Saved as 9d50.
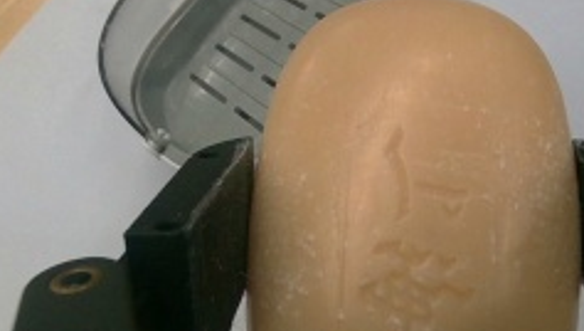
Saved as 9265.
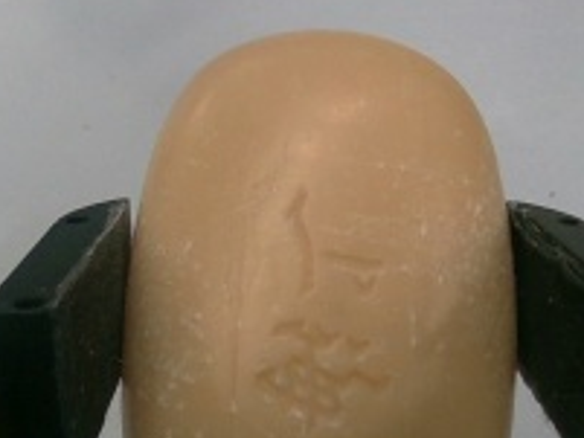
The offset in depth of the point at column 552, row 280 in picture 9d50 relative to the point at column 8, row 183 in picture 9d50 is -20 cm.
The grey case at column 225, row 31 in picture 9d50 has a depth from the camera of 23 cm.
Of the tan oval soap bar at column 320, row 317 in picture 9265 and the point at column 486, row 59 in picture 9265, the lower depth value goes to the tan oval soap bar at column 320, row 317 in picture 9265.
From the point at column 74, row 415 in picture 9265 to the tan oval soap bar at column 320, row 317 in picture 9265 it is 3 cm.
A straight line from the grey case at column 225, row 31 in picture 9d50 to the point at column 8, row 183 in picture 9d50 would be 13 cm long.
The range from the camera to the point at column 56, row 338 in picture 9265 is 7 cm.
